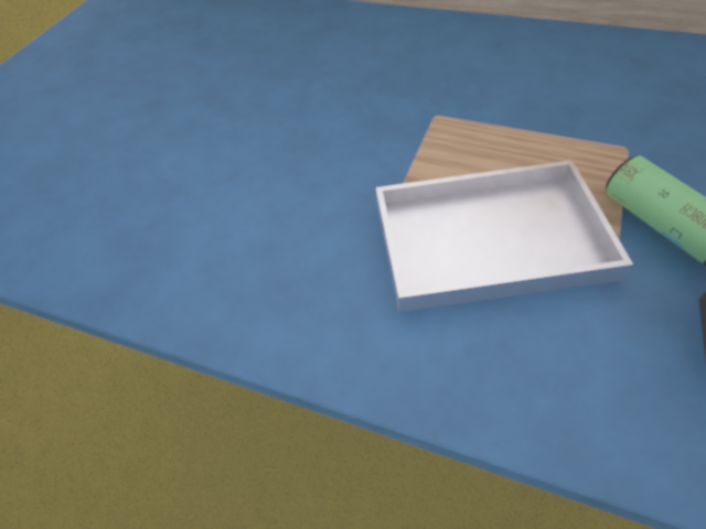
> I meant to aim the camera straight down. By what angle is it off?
37 deg.
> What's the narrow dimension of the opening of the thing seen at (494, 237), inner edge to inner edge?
145 mm.
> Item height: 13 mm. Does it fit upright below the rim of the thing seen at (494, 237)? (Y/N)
Y.
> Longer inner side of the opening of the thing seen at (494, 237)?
223 mm.
